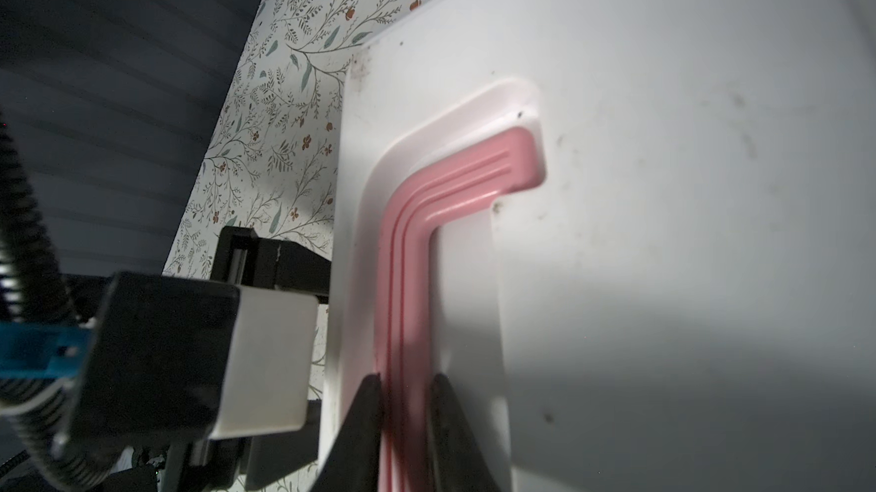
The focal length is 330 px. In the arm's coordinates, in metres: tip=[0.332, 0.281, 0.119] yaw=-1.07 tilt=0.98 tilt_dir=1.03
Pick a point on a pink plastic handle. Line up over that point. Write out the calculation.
Pink plastic handle: pixel (455, 187)
Going straight down, the gripper lands at: (403, 394)
Gap right in the image: about 0.022 m
Gap up in the image: about 0.052 m
Image right, in the arm's axes = (cos(yaw), sin(yaw)) = (cos(-1.07), sin(-1.07)) = (0.480, -0.877)
Image up, in the arm's axes = (-sin(yaw), cos(yaw)) = (0.877, 0.480)
Move = gap right * image right + gap up * image up = 0.022 * (0.480, -0.877) + 0.052 * (0.877, 0.480) = (0.056, 0.006) m
Target = tip + move = (0.332, 0.281) + (0.056, 0.006) = (0.388, 0.287) m
Length of the move = sqrt(0.056^2 + 0.006^2) = 0.056 m
Lined up before moving (within 0.02 m)? 0.056 >= 0.02, so no
